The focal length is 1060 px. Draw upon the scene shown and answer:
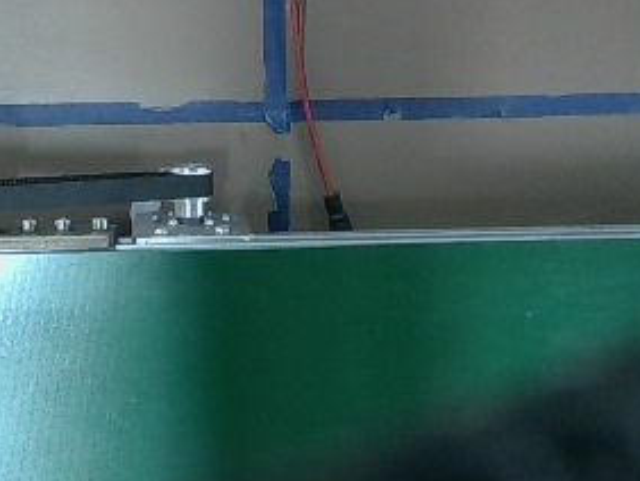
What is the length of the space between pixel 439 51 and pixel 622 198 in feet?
0.37

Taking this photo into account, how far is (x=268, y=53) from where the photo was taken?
47.8 centimetres

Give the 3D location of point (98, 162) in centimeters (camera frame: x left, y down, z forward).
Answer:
(10.1, -3.6, 47.9)

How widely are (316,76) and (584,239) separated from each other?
0.465 feet

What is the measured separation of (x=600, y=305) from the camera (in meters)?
0.42

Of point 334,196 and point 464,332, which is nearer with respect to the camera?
point 464,332

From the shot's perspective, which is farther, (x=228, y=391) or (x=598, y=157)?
(x=598, y=157)

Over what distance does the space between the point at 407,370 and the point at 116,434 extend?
11.3 cm

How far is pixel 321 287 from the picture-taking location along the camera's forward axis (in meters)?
0.40

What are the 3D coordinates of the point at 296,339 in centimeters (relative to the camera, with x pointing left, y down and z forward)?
(0.9, 3.7, 40.3)

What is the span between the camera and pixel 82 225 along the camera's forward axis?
424 millimetres

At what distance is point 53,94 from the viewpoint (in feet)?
1.54

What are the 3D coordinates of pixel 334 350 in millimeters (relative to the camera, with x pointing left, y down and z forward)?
(-5, 41, 406)

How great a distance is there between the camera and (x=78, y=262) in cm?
38.8

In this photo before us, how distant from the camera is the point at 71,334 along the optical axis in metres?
0.39

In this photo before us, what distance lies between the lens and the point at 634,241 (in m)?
0.42

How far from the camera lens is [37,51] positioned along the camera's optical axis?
46.3cm

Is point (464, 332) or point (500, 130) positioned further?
point (500, 130)

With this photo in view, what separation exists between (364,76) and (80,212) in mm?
144

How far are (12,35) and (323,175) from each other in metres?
0.15

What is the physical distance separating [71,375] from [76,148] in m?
0.12
